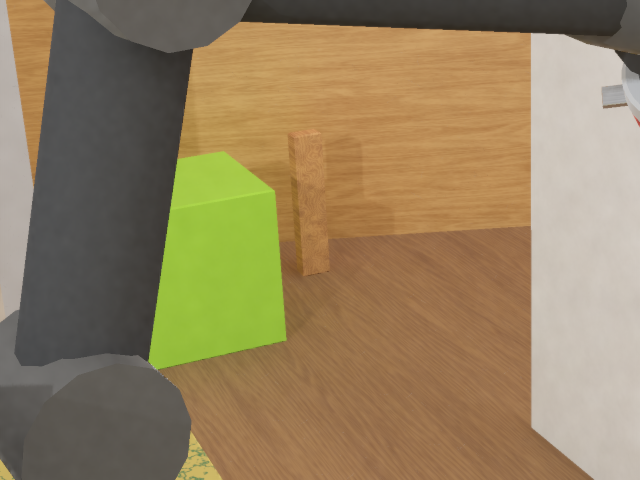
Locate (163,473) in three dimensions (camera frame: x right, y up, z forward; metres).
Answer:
(-0.092, -0.137, 0.732)

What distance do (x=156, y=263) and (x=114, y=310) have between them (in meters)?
0.038

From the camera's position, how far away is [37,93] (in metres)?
3.526

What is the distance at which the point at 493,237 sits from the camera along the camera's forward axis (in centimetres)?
363.0

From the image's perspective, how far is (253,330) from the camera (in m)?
3.002

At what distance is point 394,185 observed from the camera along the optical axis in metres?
3.648

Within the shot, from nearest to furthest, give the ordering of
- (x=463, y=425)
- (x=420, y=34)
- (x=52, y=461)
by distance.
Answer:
(x=52, y=461) → (x=463, y=425) → (x=420, y=34)

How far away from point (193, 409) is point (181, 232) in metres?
0.408

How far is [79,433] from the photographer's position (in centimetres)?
69.5

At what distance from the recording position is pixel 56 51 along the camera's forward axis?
685 mm

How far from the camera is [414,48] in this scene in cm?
350.8

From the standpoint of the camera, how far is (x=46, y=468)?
27.20 inches

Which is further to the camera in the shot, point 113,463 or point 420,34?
point 420,34

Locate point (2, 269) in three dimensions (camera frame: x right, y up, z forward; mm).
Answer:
(-699, -65, 2737)

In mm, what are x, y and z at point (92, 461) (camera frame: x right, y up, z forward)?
(-129, -125, 705)

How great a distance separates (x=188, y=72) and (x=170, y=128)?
1.37 inches

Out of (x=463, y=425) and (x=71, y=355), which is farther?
(x=463, y=425)

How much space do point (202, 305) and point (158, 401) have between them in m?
2.222

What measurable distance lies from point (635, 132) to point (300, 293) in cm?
144.1

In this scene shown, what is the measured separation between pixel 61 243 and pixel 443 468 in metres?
1.856

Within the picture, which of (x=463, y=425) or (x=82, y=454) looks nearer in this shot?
(x=82, y=454)

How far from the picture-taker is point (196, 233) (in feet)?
9.408

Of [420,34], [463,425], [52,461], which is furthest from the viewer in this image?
[420,34]
